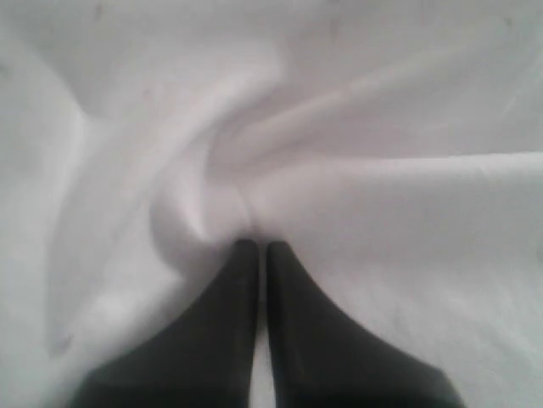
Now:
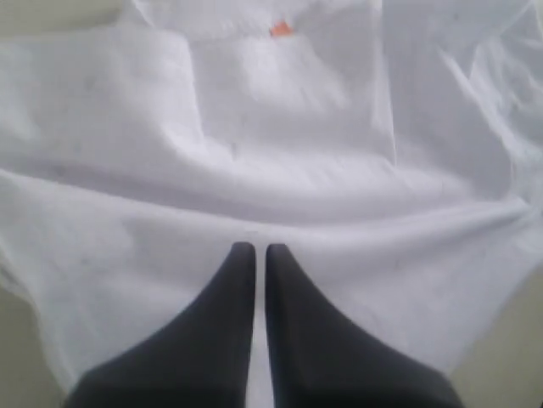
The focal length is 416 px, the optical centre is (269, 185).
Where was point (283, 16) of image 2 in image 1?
out of view
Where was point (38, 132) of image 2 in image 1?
out of view
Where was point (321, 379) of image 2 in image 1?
on the gripper
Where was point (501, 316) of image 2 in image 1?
out of view
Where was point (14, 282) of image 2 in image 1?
out of view
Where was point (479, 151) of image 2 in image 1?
out of view
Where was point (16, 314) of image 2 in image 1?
out of view
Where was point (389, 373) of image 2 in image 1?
on the gripper
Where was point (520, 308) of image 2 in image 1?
out of view
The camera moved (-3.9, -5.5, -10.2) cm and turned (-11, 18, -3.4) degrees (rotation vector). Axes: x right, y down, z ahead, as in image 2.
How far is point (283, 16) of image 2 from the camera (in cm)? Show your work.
Match in image 1: out of view, so can't triangulate
Estimated depth: about 23.5 cm
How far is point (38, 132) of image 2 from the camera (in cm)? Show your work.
Match in image 1: out of view, so can't triangulate
Estimated depth: about 17.0 cm
